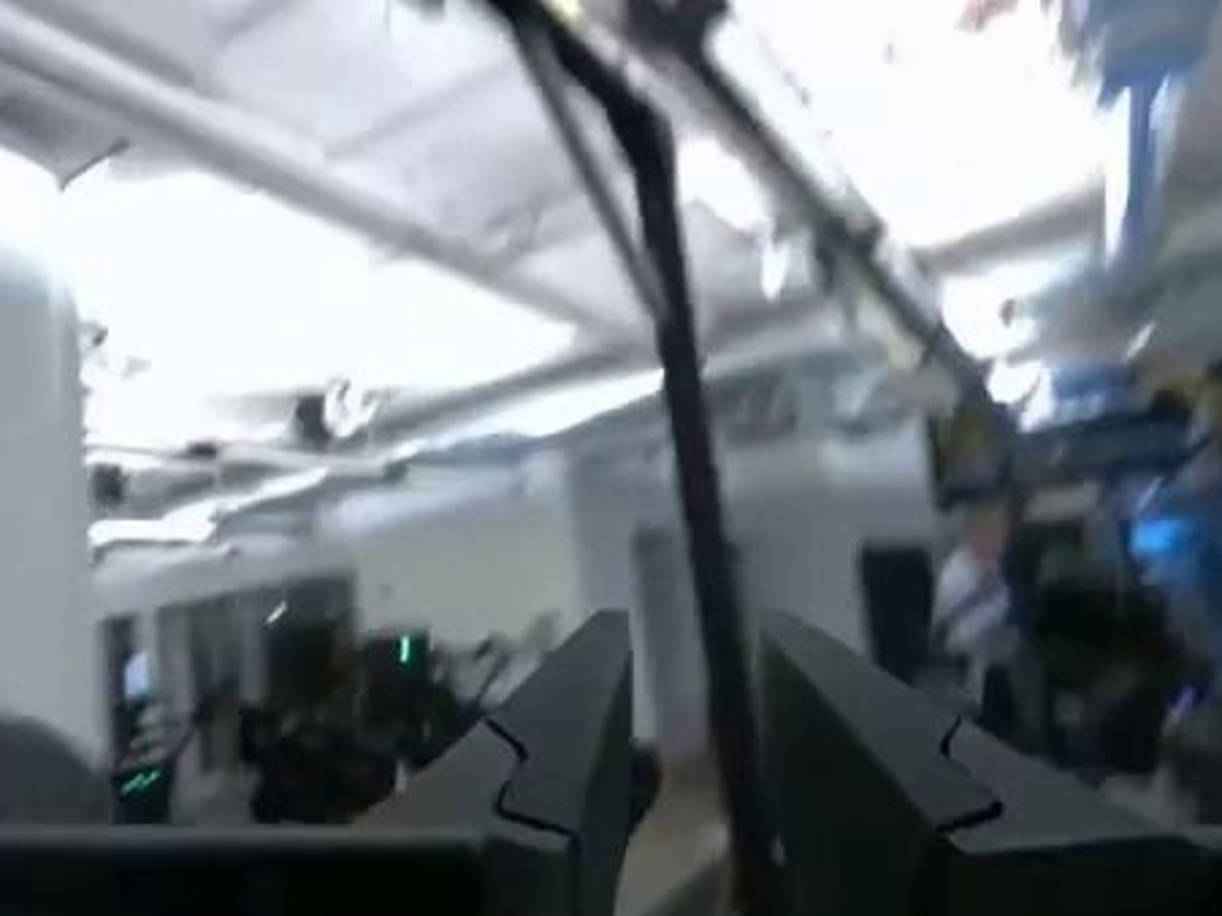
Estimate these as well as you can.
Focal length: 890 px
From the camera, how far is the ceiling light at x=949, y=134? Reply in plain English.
The camera depth at the ceiling light at x=949, y=134 is 101.2 inches.

